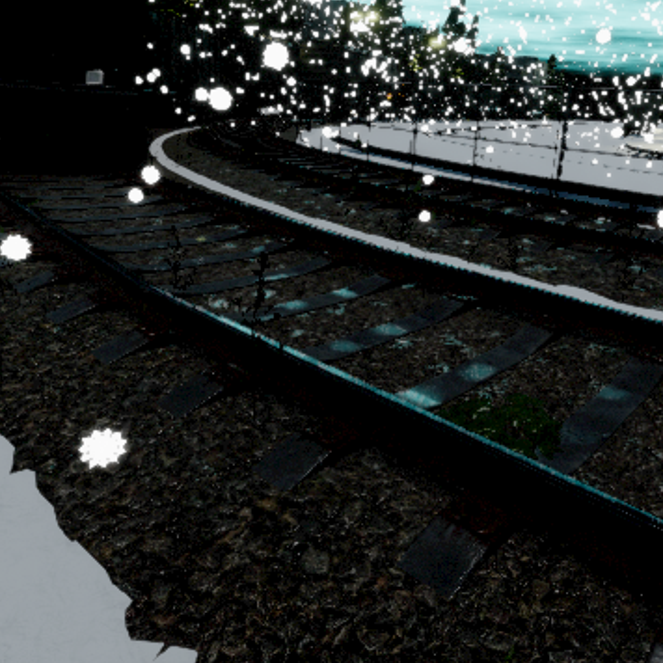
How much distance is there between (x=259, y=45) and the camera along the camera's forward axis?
35.5 m

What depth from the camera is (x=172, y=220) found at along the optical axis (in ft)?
23.9

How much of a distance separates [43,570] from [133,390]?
1.15m

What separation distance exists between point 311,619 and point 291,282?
135 inches

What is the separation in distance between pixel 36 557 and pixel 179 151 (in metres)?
14.8

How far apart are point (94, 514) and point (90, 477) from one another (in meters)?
0.24

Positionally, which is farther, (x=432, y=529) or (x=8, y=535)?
(x=8, y=535)

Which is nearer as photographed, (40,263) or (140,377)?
(140,377)

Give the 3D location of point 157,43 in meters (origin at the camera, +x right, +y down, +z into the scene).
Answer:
(-6.71, -11.31, 22.98)

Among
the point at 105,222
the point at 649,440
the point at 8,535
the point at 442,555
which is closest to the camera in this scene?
the point at 442,555

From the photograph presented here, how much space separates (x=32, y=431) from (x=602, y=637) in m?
2.57

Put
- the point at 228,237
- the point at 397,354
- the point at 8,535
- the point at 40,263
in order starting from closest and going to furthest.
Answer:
the point at 8,535 → the point at 397,354 → the point at 40,263 → the point at 228,237

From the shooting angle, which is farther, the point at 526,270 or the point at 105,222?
the point at 105,222

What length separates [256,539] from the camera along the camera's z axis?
7.58 ft

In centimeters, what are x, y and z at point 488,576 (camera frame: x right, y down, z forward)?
(54, 80, 205)

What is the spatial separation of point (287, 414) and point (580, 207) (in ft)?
23.4

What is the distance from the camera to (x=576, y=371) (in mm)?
3565

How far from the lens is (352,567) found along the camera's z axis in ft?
7.05

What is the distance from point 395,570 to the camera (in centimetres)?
211

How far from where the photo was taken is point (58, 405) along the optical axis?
10.7ft

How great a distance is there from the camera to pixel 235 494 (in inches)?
99.5

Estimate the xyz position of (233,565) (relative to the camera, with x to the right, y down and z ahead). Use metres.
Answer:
(-0.32, 0.78, 2.22)

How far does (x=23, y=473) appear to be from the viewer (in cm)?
278
